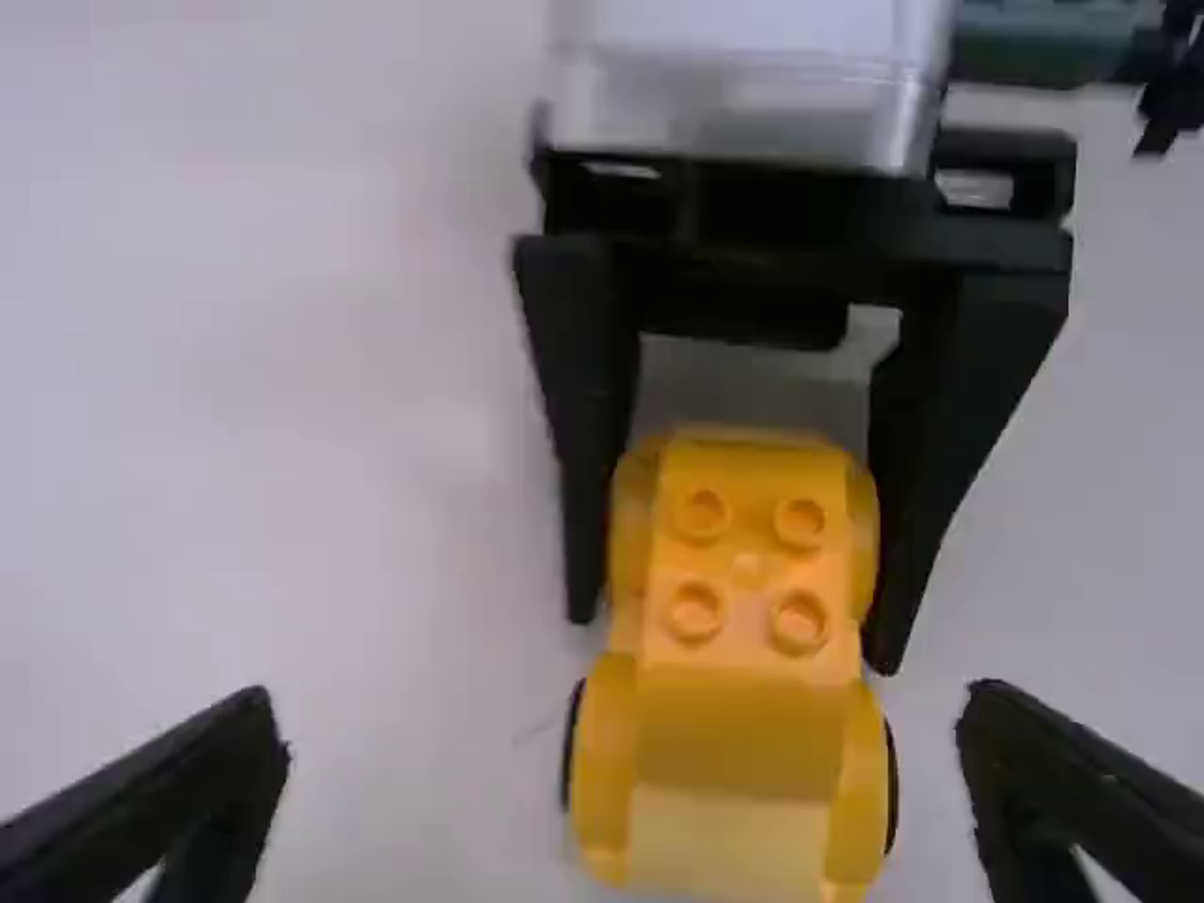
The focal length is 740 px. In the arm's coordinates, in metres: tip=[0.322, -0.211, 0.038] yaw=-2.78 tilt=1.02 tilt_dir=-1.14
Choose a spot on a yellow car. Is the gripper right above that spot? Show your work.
Yellow car: pixel (751, 649)
Going straight down, the gripper lands at: (645, 771)
Error right in the image ≈ 0.019 m
Error up in the image ≈ 0.017 m
Image right, in the arm's axes = (cos(yaw), sin(yaw)) = (cos(-2.78), sin(-2.78)) = (-0.935, -0.354)
Image up, in the arm's axes = (-sin(yaw), cos(yaw)) = (0.354, -0.935)
Move = error right · image right + error up · image up = 0.019 · (-0.935, -0.354) + 0.017 · (0.354, -0.935) = (-0.012, -0.023) m
Goal = tip + move = (0.322, -0.211) + (-0.012, -0.023) = (0.310, -0.234) m
Distance to move = √((-0.012)² + (-0.023)²) = 0.026 m
Lined up (within 0.02 m)? 0.026 ≥ 0.02, so no
